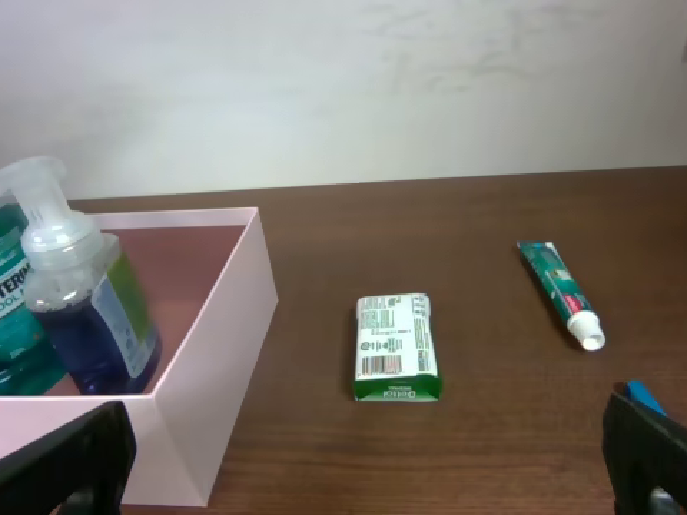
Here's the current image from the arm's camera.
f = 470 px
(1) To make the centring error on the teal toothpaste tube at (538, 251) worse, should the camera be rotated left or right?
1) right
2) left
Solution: 2)
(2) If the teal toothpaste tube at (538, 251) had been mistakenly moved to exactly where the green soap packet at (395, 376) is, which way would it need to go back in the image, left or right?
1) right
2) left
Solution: 1)
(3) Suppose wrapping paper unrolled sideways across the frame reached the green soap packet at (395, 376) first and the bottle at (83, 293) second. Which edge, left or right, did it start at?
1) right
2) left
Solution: 1)
